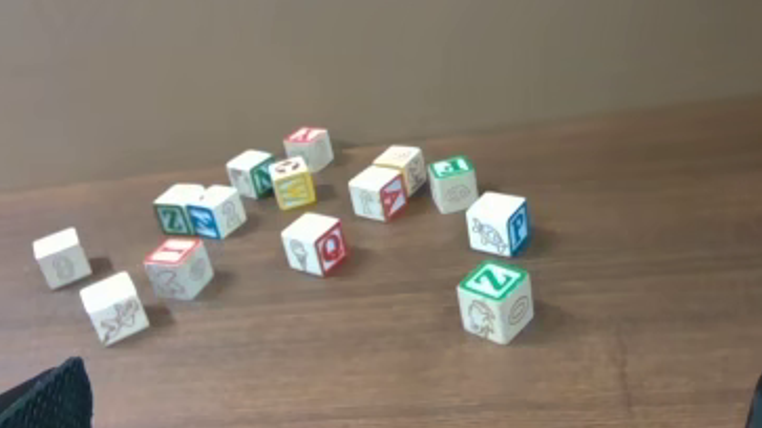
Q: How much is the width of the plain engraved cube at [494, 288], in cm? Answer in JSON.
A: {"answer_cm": 3.9}
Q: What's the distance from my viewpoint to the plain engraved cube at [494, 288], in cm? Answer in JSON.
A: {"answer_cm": 37.2}
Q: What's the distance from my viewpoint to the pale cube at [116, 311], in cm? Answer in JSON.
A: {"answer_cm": 42.5}
